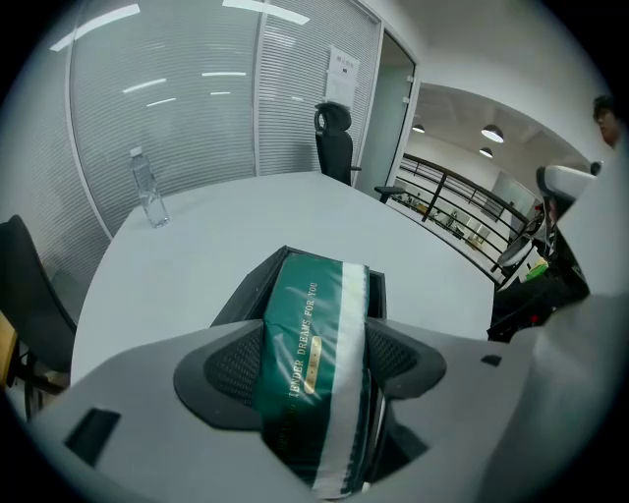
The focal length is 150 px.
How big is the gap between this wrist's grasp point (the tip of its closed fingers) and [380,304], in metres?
0.062

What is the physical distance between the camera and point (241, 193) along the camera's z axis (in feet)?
1.764

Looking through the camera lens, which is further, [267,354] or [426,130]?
[426,130]

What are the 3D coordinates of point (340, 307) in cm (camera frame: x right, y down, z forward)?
(1.6, 3.6, 8.8)

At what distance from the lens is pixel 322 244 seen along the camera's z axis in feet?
1.095

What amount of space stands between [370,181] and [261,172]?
5.527 feet

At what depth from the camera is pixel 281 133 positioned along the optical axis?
33.37 inches

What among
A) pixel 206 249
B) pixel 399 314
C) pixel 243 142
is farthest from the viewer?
pixel 243 142

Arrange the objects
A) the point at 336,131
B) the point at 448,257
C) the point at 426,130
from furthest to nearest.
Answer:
the point at 426,130
the point at 336,131
the point at 448,257

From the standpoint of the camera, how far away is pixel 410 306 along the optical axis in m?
0.226

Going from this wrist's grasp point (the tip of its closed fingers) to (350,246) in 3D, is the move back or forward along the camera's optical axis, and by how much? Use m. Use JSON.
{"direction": "forward", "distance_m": 0.226}

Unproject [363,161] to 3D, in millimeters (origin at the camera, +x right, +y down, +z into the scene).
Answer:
(640, -1150, 1717)

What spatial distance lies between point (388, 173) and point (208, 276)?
2641mm

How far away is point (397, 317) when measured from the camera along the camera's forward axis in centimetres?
20.9

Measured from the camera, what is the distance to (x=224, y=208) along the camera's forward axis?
0.433 m

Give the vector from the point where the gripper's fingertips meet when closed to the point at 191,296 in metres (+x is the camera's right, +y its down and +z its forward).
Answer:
(-0.217, 0.026, 0.094)

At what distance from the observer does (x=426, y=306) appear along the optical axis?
0.225 metres

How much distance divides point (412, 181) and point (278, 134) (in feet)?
7.961

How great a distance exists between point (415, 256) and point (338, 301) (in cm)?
33.5

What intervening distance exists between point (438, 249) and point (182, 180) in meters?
1.240

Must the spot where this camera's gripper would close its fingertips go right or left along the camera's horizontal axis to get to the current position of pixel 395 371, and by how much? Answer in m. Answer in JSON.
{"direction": "right", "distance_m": 0.031}

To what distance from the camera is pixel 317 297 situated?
3.66 inches

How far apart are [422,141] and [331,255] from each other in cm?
310.3

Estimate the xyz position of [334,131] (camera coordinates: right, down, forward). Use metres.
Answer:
(0.113, -0.653, 0.685)

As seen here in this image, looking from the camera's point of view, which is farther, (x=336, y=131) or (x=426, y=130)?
(x=426, y=130)

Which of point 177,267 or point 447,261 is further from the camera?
point 447,261

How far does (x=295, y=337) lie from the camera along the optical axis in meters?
0.076
